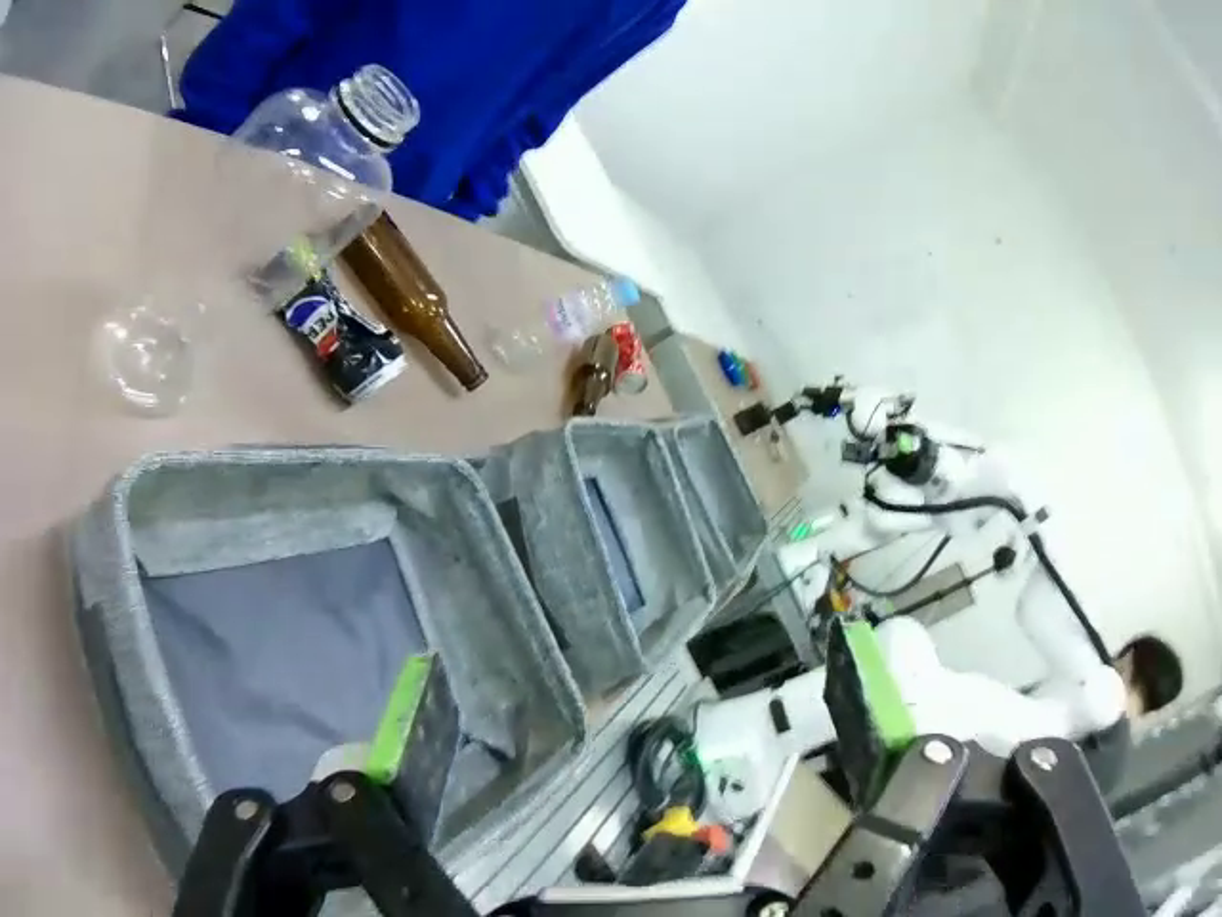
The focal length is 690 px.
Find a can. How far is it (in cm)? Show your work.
Position in the image: (631, 367)
Edges: (626, 321), (631, 394)
Span in pixels = √((631 - 626)² + (394 - 321)²) = 73 px
True span ≈ 11.7 cm
Distance = focal length × true span / span in pixels = 690 × 11.7 / 73 = 110.6 cm
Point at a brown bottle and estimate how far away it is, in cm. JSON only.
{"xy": [379, 256], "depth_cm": 56.6}
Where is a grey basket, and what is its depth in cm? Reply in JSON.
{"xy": [337, 524], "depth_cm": 42.7}
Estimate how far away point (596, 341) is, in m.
1.02
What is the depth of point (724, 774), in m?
0.99
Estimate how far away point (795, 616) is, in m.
2.04
